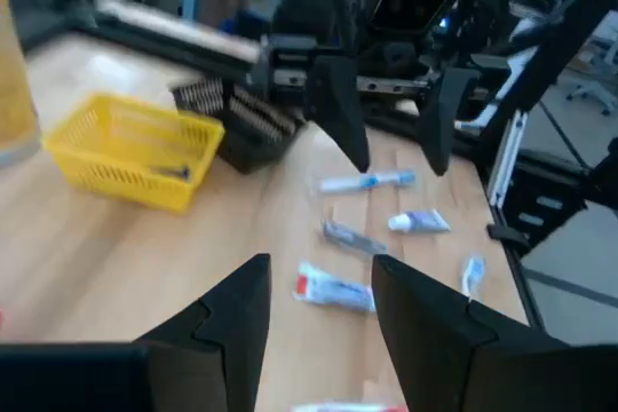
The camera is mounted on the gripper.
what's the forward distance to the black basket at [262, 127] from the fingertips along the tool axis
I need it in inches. Roughly 17.2 inches.
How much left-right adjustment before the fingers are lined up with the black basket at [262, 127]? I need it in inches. Left by 2.0 inches.
